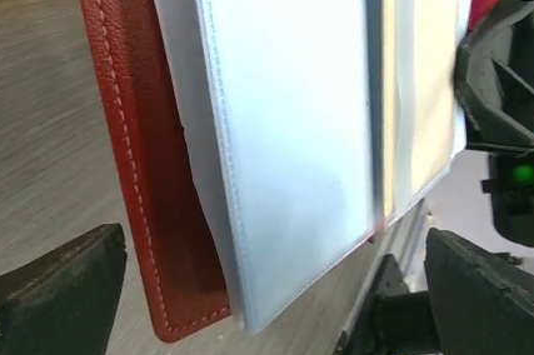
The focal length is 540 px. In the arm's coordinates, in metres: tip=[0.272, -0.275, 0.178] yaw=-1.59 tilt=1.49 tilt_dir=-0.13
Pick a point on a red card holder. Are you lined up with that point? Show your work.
Red card holder: at (181, 271)
Where the gripper would land if lowered vertically: (271, 236)
Error right in the image ≈ -0.021 m
Error up in the image ≈ -0.014 m
Image right, in the arm's axes = (cos(yaw), sin(yaw)) = (cos(-1.59), sin(-1.59)) = (-0.019, -1.000)
Image up, in the arm's axes = (-sin(yaw), cos(yaw)) = (1.000, -0.019)
Move = error right · image right + error up · image up = -0.021 · (-0.019, -1.000) + (-0.014) · (1.000, -0.019) = (-0.014, 0.021) m
New position = tip + move = (0.272, -0.275) + (-0.014, 0.021) = (0.258, -0.254) m
Distance to move = √((-0.014)² + 0.021²) = 0.025 m
Lined up (within 0.02 m)? 0.025 ≥ 0.02, so no
